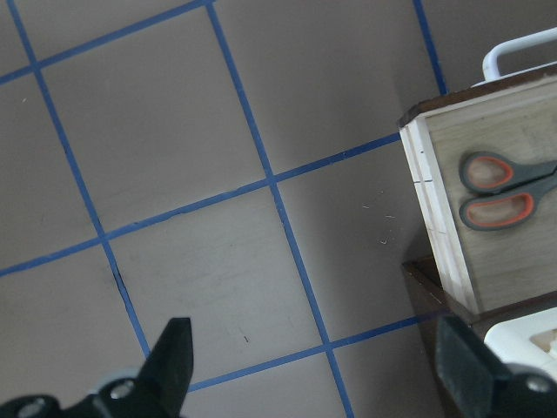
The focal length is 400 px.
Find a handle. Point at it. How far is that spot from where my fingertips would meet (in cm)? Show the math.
Where the fingertips would meet: at (312, 354), depth ≈ 16.0 cm
Handle: at (507, 209), depth ≈ 39.1 cm
Ahead = object depth − fingertip depth = 39.1 − 16.0 = 23.1 cm
Right of the fingertips ≈ 20.7 cm
Down from the fingertips ≈ -5.7 cm
Straight-line distance = √(ahead² + right² + down²) = √(23.1² + 20.7² + (-5.7)²) = 31.5 cm
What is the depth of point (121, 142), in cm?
53.6
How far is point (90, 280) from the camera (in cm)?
55.0
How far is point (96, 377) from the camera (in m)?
0.558
